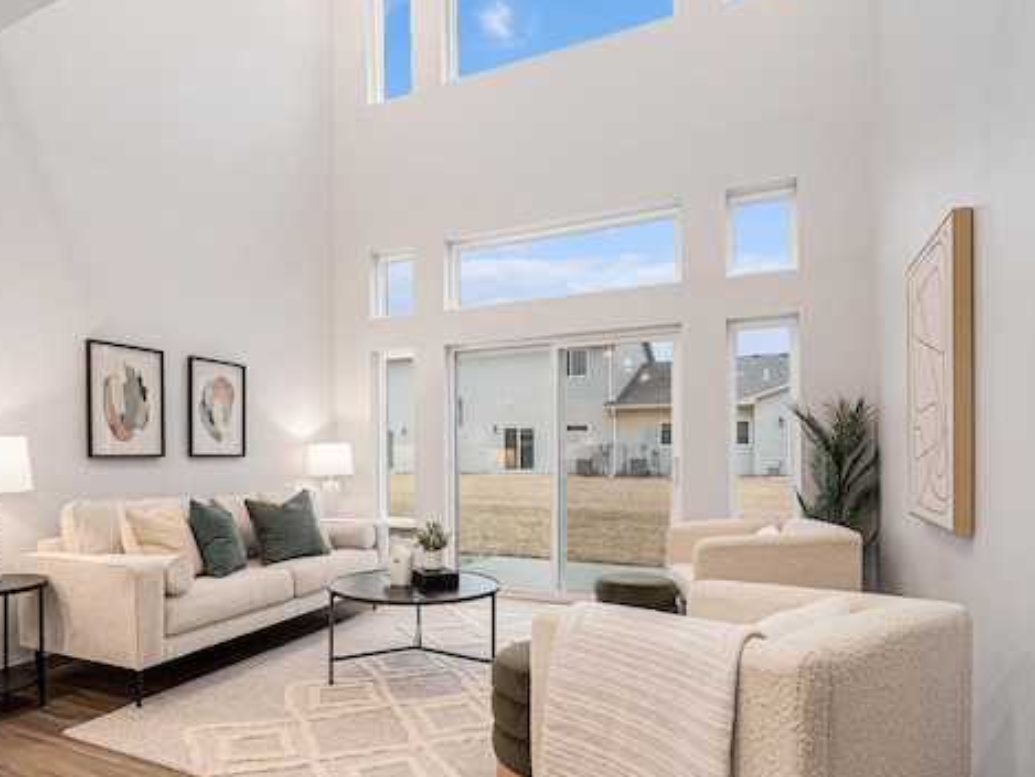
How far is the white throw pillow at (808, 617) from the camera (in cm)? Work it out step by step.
Edges: (757, 633), (850, 600)
Physical size ≈ 23.8 cm
Size in pixels = √((850 - 757)² + (633 - 600)²) = 99 px
Focal length ≈ 710 px
Depth = focal length × physical size / size in pixels = 710 × 23.8 / 99 = 170.7 cm
